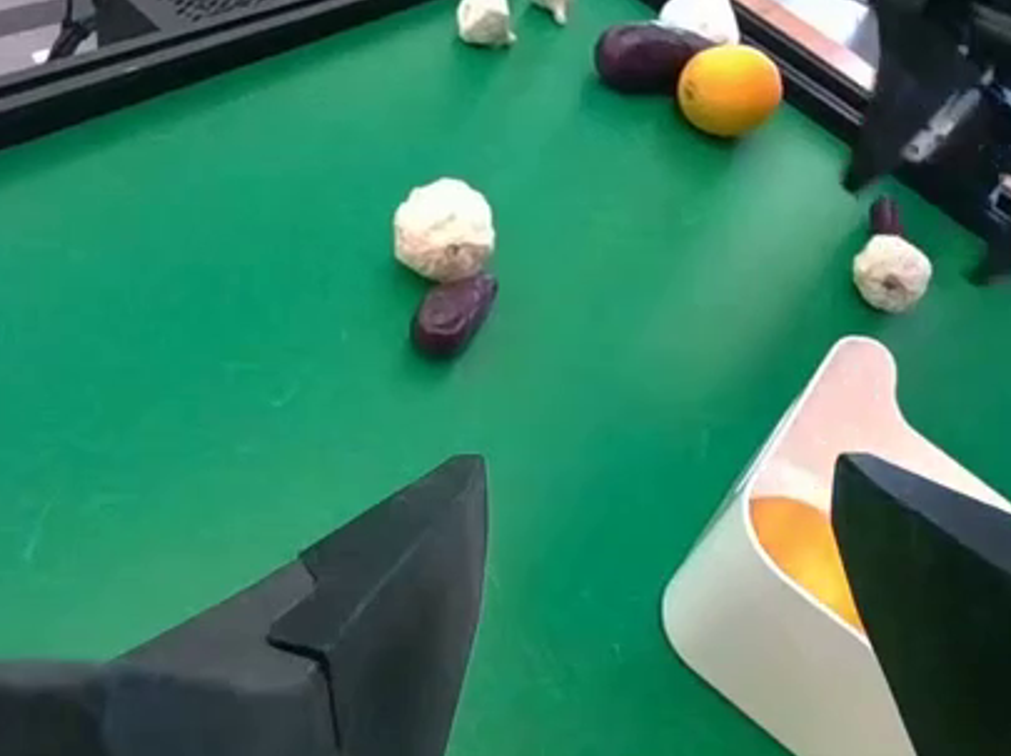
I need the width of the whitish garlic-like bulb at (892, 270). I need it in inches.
1.7 inches
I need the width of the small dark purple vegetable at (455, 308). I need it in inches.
1.0 inches
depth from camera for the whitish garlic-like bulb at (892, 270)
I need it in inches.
19.0 inches
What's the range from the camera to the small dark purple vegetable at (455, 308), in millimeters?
346 millimeters
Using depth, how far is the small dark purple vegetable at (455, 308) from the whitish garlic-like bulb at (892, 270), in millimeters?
276 millimeters
